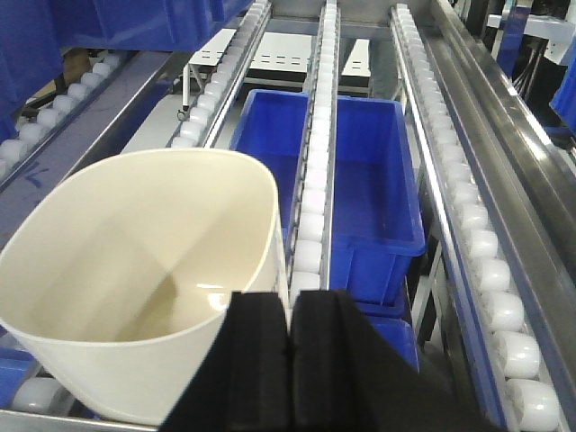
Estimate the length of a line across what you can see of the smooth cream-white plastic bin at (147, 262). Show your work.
True size ≈ 14.7 cm
Edge pixels: (47, 369), (247, 156)
Size in pixels = √((247 - 47)² + (369 - 156)²) = 292 px
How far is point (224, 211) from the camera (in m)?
0.306
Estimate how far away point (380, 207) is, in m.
0.990
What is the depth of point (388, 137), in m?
1.082
